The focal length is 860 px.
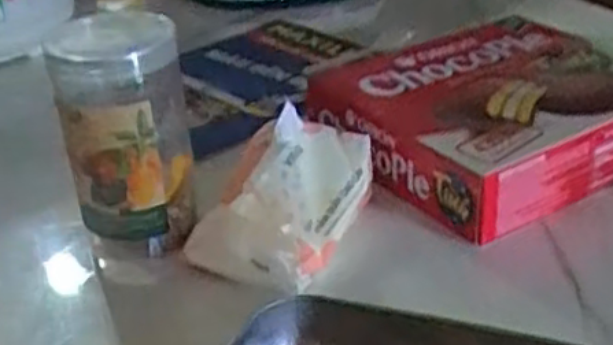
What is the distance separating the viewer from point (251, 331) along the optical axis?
0.464 meters

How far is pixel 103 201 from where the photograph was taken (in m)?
0.589

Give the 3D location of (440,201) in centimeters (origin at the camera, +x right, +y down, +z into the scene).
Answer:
(9.3, 2.0, 59.7)

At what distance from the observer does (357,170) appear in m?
0.602

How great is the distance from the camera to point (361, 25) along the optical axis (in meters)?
1.115

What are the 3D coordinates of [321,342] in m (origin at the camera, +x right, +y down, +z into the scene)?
(0.008, 0.093, 0.467)

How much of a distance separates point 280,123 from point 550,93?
21.9cm

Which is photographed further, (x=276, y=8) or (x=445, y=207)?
(x=276, y=8)

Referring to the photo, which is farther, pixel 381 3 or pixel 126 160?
pixel 381 3

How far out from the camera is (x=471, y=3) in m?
1.240

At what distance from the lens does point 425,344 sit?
44.3cm

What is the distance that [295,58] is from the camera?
86.9 cm

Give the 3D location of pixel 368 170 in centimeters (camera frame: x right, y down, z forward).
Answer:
(4.5, -0.1, 62.6)

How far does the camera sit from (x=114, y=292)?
62.0 centimetres

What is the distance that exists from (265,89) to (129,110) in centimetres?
33.5

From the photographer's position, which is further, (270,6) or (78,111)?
(270,6)

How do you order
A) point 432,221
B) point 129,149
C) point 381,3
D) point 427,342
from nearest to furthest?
point 427,342 < point 129,149 < point 432,221 < point 381,3

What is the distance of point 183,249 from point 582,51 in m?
0.376

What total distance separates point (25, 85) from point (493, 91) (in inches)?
21.29

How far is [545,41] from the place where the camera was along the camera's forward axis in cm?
74.6

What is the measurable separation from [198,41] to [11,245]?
399 millimetres

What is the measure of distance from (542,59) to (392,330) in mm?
361

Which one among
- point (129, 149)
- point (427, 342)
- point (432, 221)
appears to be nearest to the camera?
point (427, 342)
